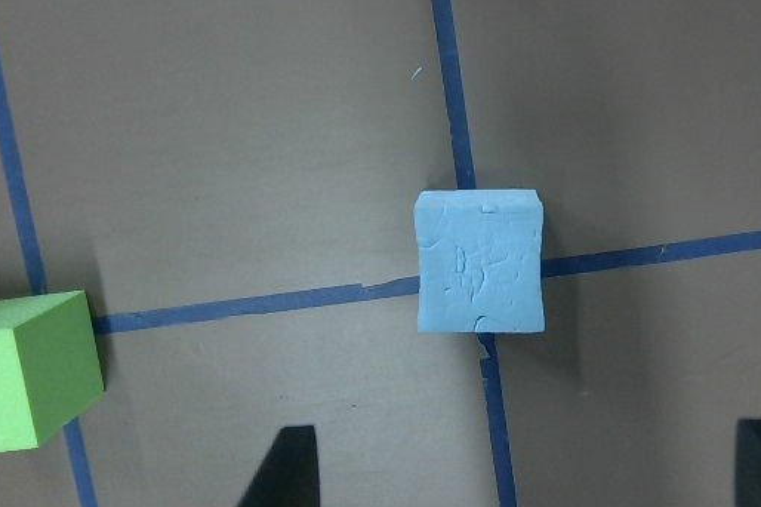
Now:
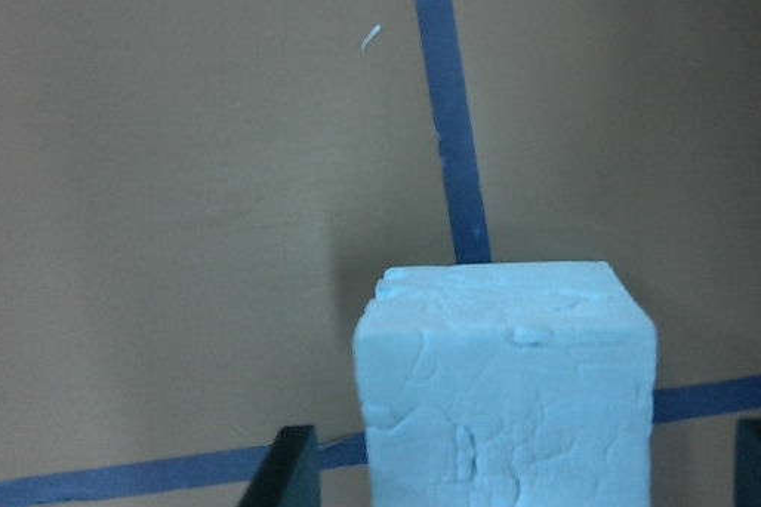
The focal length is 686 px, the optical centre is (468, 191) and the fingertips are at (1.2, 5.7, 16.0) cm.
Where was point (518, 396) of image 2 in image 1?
[484, 234]
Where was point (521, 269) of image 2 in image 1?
[491, 190]
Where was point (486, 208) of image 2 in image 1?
[473, 161]
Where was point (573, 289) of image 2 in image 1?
[513, 197]
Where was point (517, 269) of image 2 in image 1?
[488, 190]
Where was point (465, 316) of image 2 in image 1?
[462, 202]
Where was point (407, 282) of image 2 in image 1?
[434, 193]
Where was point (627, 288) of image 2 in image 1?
[539, 197]
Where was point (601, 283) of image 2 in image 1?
[528, 195]
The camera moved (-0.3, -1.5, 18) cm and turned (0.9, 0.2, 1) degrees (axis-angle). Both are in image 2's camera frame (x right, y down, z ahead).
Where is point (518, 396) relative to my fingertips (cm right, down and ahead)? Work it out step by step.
Match in image 1: (484, 234)
Lens distortion: small
With the camera's turn undone = (484, 234) rotated by (-0.9, -0.2, -1) degrees = (482, 245)
Shift in y = 245 - 396 = -151 px
Pixels from centre = 245 - 191 = 54 px
Depth = (focal length * move down - pixels from centre * move ahead) / shift = (686 * (-1.5) - 54 * 18) / (-151) = (-1029 - 972) / (-151) = -2001 / (-151) = 13.3 cm
Right of the camera = (x - centre x) * depth / focal length = (518 - 468) * 13.3 / 686 = 1.0 cm
Down from the camera = (y - centre y) * depth / focal length = (396 - 191) * 13.3 / 686 = 4.0 cm
Offset = (right, down, depth) - fingertips = (1.0, 4.0, 13.3) - (1.2, 5.7, 16.0) = (-0.2, -1.7, -2.7) cm
Between the fingers? no
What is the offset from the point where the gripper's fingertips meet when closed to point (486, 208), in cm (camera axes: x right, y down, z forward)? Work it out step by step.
Match in image 1: (473, 161)
Lens distortion: small
With the camera's turn undone = (473, 161) rotated by (-0.9, -0.2, -1) degrees = (470, 172)
Shift in y = 172 - 208 = -36 px
Pixels from centre = 172 - 191 = -19 px
Depth = (focal length * move down - pixels from centre * move ahead) / shift = (686 * (-1.5) - (-19) * 18) / (-36) = (-1029 - (-342)) / (-36) = -687 / (-36) = 19.1 cm
Right of the camera = (x - centre x) * depth / focal length = (486 - 468) * 19.1 / 686 = 0.5 cm
Down from the camera = (y - centre y) * depth / focal length = (208 - 191) * 19.1 / 686 = 0.5 cm
Offset = (right, down, depth) - fingertips = (0.5, 0.5, 19.1) - (1.2, 5.7, 16.0) = (-0.7, -5.2, 3.1) cm
Between the fingers? no
